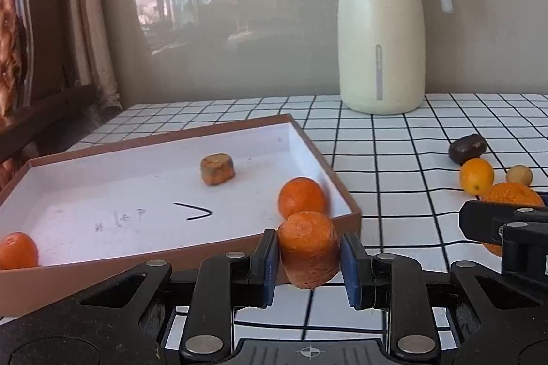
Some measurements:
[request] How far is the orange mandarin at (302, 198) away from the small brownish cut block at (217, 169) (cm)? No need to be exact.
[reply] Around 11 cm, point to point.
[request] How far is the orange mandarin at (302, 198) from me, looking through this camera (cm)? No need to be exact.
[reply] Its depth is about 27 cm.
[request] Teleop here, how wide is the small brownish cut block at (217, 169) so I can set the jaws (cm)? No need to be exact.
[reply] Just about 3 cm.
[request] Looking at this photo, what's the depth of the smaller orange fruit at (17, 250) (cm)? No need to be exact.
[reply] Roughly 21 cm.
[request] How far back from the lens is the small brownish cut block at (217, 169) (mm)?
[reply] Around 344 mm.
